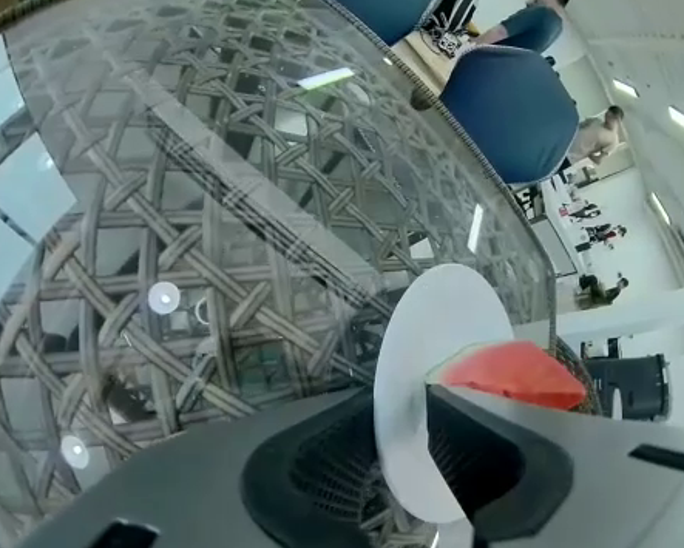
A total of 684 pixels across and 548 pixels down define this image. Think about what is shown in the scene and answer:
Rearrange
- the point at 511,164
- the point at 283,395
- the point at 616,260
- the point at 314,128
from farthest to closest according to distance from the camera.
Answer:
the point at 616,260, the point at 511,164, the point at 314,128, the point at 283,395

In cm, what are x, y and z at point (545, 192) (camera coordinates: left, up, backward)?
(-125.2, 53.9, -106.4)

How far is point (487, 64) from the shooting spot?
43.7cm

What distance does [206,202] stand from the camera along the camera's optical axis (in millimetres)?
108

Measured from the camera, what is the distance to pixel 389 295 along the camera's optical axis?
0.140m

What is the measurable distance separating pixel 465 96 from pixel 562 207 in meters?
1.108

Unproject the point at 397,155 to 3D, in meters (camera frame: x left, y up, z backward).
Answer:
(-0.043, 0.101, -0.180)

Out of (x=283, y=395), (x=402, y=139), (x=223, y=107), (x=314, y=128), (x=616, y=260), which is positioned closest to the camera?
(x=283, y=395)

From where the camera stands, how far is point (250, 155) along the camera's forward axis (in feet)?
0.408

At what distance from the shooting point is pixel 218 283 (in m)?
0.103

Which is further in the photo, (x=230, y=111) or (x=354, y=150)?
(x=354, y=150)

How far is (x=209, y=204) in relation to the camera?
0.109m

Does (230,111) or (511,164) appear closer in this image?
(230,111)

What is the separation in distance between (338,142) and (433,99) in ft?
0.566

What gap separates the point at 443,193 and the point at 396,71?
167 millimetres

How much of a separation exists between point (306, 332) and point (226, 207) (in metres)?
0.072

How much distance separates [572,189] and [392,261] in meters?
6.736

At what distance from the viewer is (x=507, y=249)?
8.91 inches

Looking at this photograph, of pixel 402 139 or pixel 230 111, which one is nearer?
pixel 230 111

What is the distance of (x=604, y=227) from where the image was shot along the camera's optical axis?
2.890 metres

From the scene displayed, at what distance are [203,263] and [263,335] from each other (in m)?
0.042

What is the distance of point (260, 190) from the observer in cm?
12.2

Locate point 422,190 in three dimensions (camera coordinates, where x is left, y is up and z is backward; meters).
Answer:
(-0.065, 0.072, -0.182)
